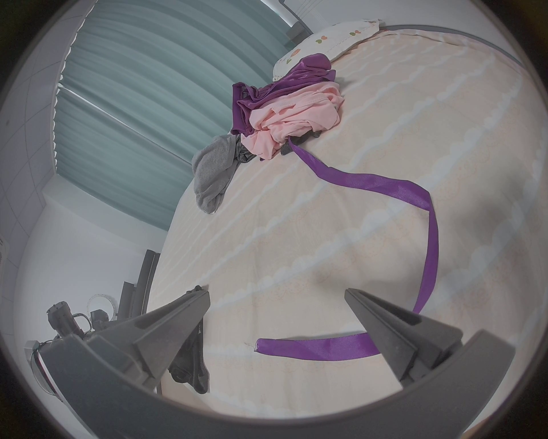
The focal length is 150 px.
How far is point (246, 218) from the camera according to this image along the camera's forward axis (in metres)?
0.270

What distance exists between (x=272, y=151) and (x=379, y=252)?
0.845ft

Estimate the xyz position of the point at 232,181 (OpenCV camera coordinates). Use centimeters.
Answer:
(-12.2, -11.4, 41.7)

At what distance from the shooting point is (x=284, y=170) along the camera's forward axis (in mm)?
245

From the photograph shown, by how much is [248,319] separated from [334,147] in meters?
0.254

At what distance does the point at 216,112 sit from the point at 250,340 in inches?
64.60

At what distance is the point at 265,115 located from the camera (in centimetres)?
22.2

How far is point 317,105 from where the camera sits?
0.179m

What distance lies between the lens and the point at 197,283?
0.317m

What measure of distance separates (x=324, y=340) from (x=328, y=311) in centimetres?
2.4

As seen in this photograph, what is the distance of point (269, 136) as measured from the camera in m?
0.261

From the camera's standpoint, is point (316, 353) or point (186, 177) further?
point (186, 177)

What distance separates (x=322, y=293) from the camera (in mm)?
122

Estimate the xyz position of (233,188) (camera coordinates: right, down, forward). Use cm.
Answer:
(-10.6, -8.2, 37.9)

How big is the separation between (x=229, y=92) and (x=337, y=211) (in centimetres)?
152.2

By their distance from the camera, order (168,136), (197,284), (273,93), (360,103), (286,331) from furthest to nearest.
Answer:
(168,136) > (197,284) > (273,93) > (360,103) > (286,331)

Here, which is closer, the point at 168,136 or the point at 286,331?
the point at 286,331

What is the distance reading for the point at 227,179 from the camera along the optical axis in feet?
1.409

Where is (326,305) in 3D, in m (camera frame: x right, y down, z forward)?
(0.045, 0.074, 0.115)

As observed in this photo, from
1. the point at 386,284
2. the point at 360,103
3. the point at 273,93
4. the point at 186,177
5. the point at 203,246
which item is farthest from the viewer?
the point at 186,177

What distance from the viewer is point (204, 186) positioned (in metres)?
0.393

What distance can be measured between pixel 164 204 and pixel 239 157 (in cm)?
220.9

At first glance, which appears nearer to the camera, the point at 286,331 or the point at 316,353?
the point at 316,353
